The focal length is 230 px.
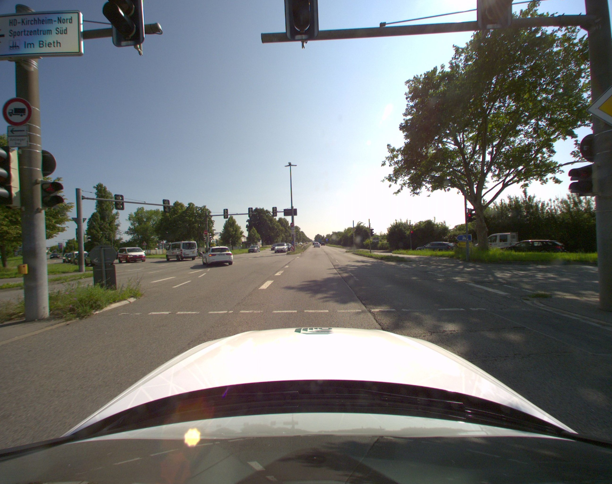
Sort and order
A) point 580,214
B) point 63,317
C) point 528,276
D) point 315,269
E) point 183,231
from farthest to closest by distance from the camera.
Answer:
1. point 183,231
2. point 580,214
3. point 315,269
4. point 528,276
5. point 63,317

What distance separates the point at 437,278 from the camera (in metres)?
8.61

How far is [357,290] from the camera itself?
6.89m

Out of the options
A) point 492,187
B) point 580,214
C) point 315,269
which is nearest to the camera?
point 315,269

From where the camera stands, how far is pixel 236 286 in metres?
8.10

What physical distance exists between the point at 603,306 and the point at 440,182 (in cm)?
1727

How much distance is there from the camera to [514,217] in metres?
26.7

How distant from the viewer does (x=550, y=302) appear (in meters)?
5.26

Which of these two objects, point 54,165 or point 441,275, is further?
point 441,275

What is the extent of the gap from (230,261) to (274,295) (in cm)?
1086

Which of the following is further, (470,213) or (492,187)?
(492,187)

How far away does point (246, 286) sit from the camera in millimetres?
7884

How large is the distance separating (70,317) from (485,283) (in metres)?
11.1

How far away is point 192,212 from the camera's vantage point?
60.1m

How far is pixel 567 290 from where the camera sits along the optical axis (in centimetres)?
628

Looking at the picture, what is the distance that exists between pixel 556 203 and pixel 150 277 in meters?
37.6

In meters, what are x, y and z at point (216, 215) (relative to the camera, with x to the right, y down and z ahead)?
(-13.19, -3.48, 32.14)

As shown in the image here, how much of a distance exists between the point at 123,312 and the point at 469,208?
16830 mm

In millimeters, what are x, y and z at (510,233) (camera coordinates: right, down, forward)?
(19991, -663, 22853)

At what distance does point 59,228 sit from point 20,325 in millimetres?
21024

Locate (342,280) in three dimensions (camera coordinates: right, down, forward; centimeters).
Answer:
(125, 149, 878)

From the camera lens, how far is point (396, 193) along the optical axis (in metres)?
23.6

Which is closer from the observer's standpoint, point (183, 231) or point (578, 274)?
point (578, 274)
